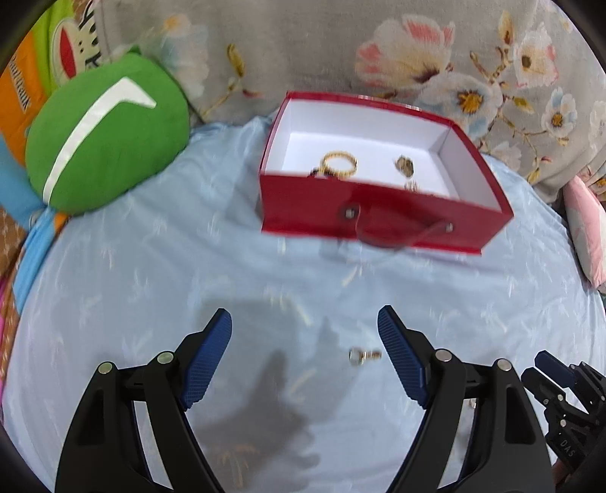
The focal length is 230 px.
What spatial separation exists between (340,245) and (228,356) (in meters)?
0.17

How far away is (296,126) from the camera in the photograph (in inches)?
15.92

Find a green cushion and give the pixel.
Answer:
(106, 133)

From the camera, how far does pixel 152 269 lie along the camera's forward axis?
0.774 feet

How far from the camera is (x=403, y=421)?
15.4 cm

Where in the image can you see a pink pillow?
(587,224)

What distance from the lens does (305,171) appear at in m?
0.35

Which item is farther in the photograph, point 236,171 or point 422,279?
point 236,171

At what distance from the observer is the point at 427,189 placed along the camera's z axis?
0.35 metres

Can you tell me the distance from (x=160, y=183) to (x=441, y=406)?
42.4 centimetres

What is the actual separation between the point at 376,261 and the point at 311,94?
305mm

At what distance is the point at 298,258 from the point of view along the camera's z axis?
261 mm

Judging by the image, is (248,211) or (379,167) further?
(379,167)

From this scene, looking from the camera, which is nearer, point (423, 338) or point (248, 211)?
point (423, 338)

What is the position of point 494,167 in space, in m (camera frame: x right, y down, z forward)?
(0.445, -0.182, 0.381)

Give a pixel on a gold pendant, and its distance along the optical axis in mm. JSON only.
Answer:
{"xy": [404, 165], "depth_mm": 365}

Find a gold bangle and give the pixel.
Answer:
(338,163)

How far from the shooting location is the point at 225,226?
280 millimetres

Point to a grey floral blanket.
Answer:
(417, 49)

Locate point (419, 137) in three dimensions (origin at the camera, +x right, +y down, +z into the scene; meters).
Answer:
(0.233, -0.217, 0.390)

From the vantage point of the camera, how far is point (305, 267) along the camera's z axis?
0.837ft

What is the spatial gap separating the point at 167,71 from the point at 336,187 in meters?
0.42

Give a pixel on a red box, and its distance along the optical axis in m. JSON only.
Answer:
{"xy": [379, 212], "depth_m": 0.241}
